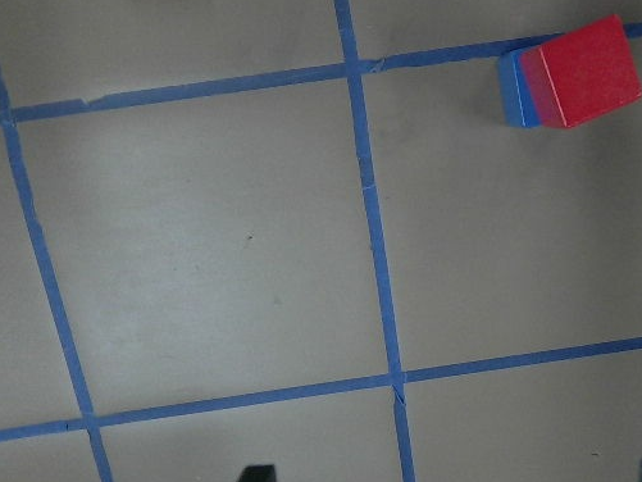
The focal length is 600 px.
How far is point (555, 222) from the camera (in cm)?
45.6
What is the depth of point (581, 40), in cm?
33.2
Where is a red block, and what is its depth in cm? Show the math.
Location: (582, 77)
Edge pixels: (532, 96), (631, 55)
Size in the image = sqrt((631 - 532)**2 + (96 - 55)**2) = 107 px
Actual size ~ 5.9 cm
Depth = focal length * actual size / size in the image = 600 * 5.9 / 107 = 33.1 cm
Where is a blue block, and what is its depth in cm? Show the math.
Location: (519, 109)
Edge pixels: (507, 52), (524, 127)
Size in the image = sqrt((524 - 507)**2 + (127 - 52)**2) = 77 px
Actual size ~ 5.0 cm
Depth = focal length * actual size / size in the image = 600 * 5.0 / 77 = 39.0 cm
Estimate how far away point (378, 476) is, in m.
0.503
